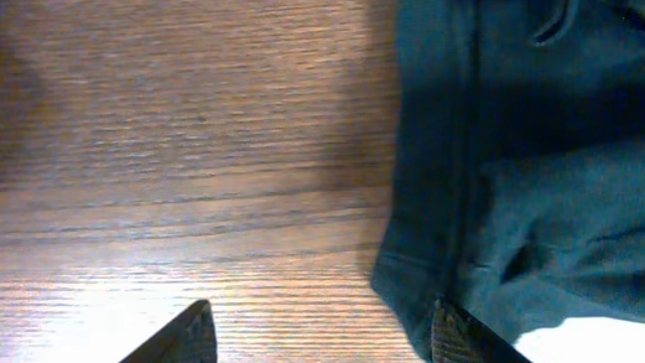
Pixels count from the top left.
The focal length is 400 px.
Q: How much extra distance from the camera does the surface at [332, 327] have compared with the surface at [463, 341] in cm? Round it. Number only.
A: 6
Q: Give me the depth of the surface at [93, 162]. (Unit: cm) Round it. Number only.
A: 13
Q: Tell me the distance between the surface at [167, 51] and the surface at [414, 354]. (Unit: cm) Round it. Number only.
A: 13
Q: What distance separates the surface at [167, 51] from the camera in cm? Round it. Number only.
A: 13
